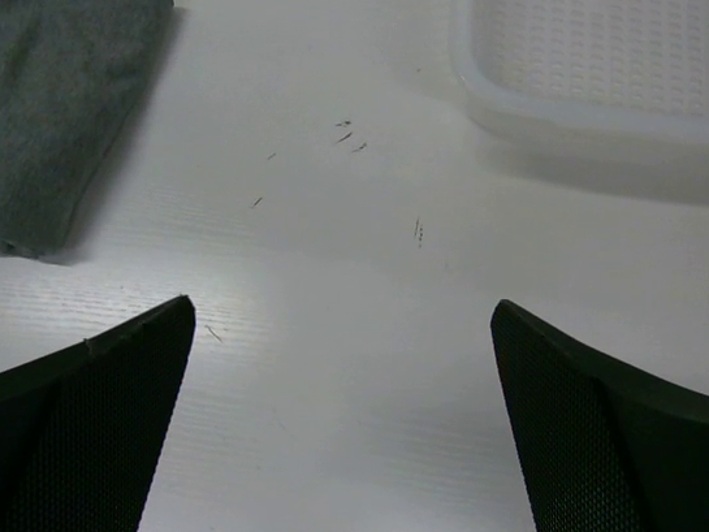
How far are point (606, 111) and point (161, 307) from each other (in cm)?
25.1

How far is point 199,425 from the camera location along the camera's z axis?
1.121 ft

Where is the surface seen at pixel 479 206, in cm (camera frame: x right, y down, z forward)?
(9.1, -4.4, 36.8)

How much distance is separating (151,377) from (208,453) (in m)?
0.242

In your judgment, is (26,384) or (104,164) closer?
(26,384)

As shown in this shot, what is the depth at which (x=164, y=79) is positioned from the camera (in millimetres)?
380

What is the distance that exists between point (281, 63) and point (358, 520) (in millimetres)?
328

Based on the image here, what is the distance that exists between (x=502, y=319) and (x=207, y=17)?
36.0cm

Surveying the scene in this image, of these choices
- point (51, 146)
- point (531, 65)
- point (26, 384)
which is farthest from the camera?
point (531, 65)

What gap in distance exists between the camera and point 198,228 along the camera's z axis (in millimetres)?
362

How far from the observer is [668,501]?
6.4cm

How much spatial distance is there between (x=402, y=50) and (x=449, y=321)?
0.688ft

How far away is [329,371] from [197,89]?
0.230 m

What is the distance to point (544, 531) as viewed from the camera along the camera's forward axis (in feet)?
0.356

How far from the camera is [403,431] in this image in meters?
0.343

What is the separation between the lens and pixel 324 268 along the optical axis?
35.9cm

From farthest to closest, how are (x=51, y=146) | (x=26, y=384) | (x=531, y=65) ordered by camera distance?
(x=531, y=65) → (x=51, y=146) → (x=26, y=384)

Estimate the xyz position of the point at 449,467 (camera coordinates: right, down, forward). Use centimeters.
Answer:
(6.3, 13.2, 33.9)

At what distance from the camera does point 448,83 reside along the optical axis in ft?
1.256

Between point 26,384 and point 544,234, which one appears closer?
point 26,384

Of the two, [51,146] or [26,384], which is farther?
[51,146]

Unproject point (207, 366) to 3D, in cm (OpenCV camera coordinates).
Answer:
(-9.9, 6.7, 34.8)

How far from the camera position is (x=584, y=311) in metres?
0.357
